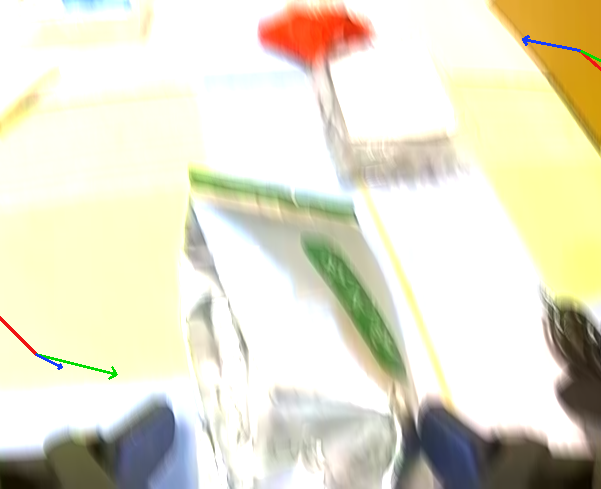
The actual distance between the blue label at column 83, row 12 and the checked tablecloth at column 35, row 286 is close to 17.0 centimetres.
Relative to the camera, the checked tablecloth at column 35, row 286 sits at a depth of 19.2 centimetres.
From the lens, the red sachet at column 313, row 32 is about 28.9 centimetres away.
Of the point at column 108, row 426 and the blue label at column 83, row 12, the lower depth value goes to the point at column 108, row 426.
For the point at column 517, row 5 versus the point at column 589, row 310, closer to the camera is the point at column 589, row 310.
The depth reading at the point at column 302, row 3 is 34.1 centimetres.
